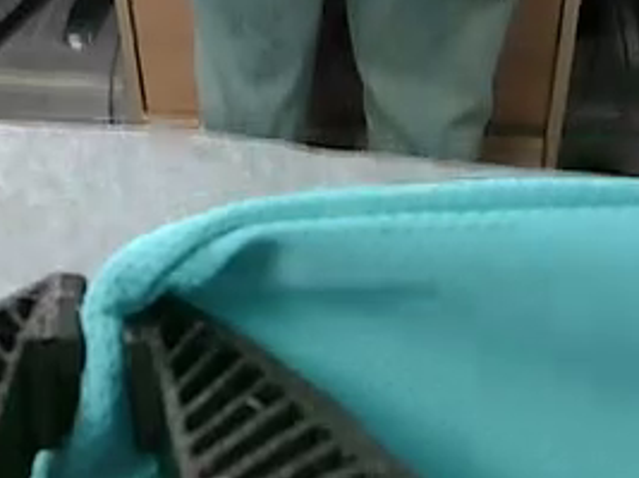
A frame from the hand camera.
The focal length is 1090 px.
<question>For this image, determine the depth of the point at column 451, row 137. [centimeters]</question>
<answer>about 110.5cm</answer>
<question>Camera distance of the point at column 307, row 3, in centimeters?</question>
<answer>about 102.5cm</answer>
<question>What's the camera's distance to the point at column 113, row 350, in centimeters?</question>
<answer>about 12.3cm</answer>
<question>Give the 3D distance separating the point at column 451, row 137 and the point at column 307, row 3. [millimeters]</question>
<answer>about 200mm</answer>
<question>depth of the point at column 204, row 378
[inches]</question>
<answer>about 4.3in</answer>
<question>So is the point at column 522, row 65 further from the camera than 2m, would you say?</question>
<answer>no</answer>
